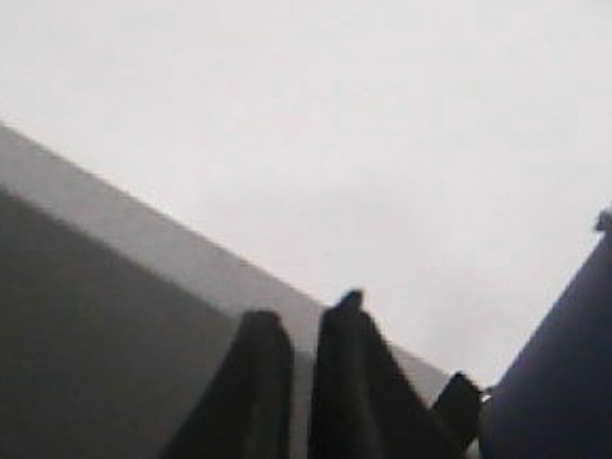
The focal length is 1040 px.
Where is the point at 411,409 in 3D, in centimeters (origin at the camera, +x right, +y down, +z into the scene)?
(0.8, 1.4, 8.6)

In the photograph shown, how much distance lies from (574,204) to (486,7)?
12.7cm

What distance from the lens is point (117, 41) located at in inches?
21.58

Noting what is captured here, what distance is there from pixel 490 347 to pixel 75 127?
27.1 centimetres

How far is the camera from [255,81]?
0.56m

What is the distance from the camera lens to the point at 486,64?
56.6cm

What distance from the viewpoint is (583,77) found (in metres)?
0.57

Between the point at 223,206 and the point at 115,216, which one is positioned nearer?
the point at 115,216

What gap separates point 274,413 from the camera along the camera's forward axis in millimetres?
89

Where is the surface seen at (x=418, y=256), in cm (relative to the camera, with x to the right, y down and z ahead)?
(6.4, 1.5, 60.4)

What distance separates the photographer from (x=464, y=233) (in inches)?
23.66

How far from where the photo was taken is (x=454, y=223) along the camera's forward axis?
59.8 cm

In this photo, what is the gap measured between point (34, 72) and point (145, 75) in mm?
58

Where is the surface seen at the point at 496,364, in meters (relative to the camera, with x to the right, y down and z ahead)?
(0.112, 0.078, 0.631)

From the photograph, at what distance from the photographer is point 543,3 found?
1.827 ft

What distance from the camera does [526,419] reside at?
32.8 cm

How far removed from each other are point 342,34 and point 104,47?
12.7 cm

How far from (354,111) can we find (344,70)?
2.4 cm

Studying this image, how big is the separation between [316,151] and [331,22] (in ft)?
0.24
